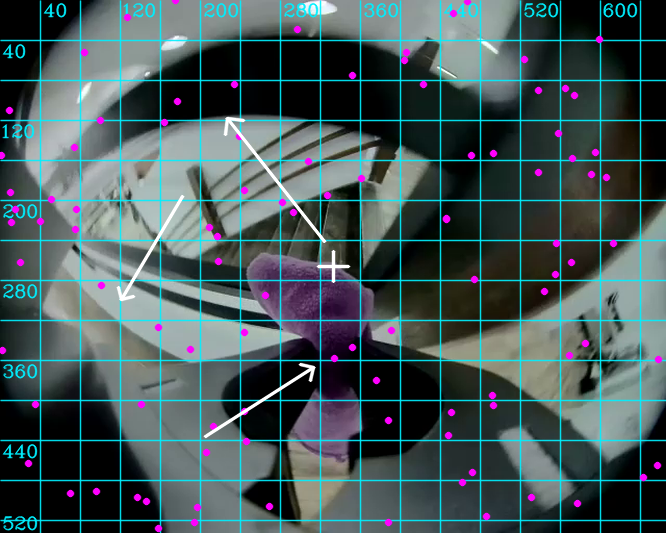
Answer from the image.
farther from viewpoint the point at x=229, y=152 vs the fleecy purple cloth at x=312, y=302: The point at x=229, y=152.
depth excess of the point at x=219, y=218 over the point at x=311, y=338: 1.7 m.
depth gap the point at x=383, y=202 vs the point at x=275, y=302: 1.3 m.
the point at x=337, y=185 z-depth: 1.5 m.
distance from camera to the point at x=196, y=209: 1.7 m.
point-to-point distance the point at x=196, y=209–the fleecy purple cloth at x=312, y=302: 2.6 m.
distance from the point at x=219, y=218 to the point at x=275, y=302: 2.4 m.
